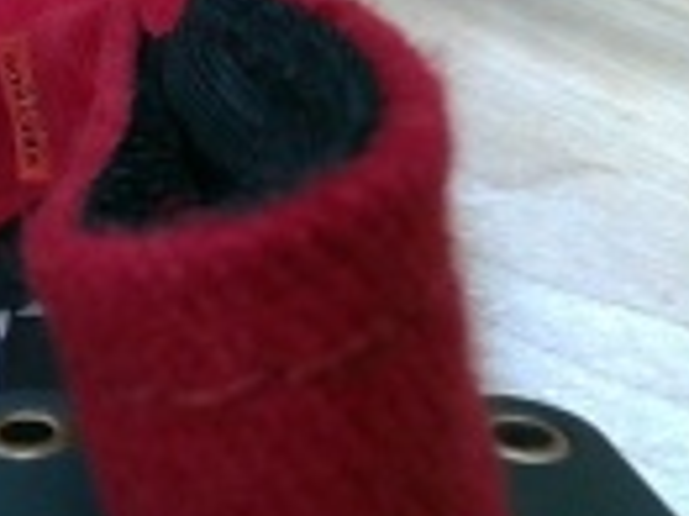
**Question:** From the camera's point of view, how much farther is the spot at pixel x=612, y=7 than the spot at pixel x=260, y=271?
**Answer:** 17.6 cm.

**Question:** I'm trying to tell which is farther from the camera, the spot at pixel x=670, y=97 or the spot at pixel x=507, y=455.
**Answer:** The spot at pixel x=670, y=97.

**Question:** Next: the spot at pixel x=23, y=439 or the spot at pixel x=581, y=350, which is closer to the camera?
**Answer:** The spot at pixel x=23, y=439.

